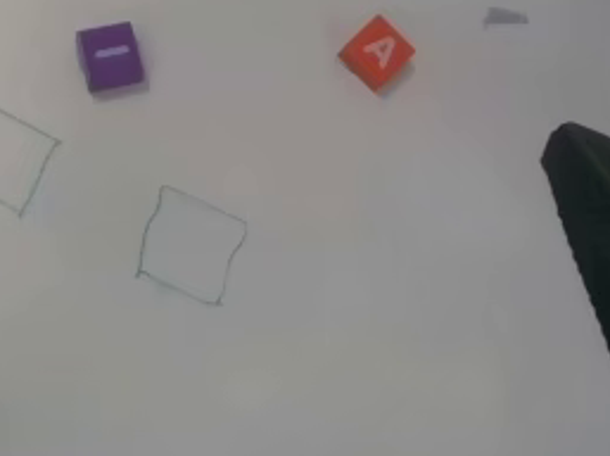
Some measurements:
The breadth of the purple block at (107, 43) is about 0.03 m.
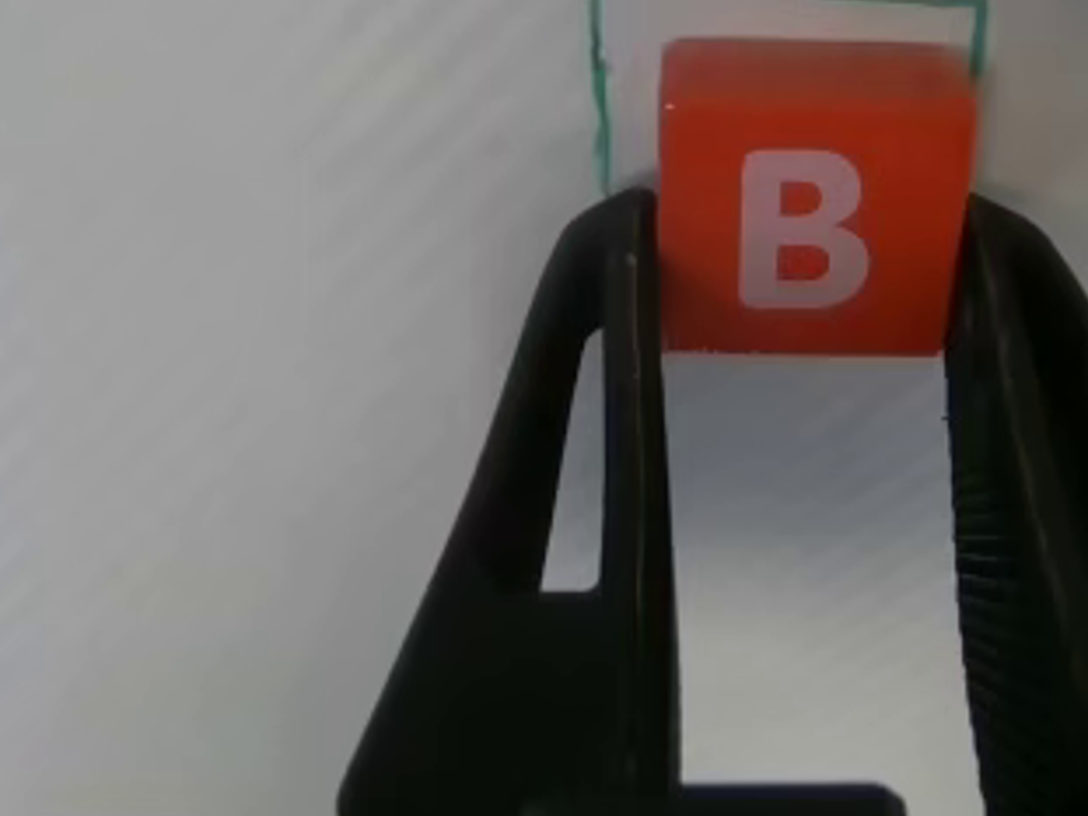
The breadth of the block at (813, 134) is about 0.03 m.
